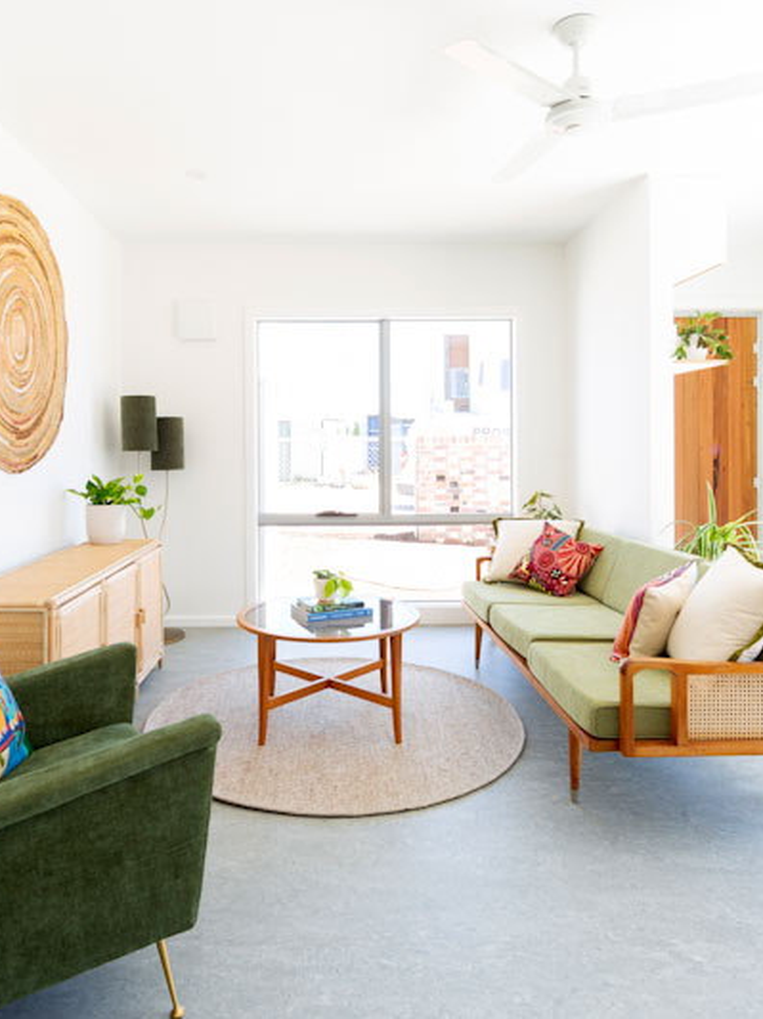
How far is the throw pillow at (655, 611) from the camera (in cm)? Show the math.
Edges: (691, 560), (645, 658)
Physical size ≈ 37.4 cm
Apparent size = sqrt((691 - 645)^2 + (658 - 560)^2) = 108 px
Focal length ≈ 730 px
Depth = focal length * physical size / apparent size = 730 * 37.4 / 108 = 252.8 cm
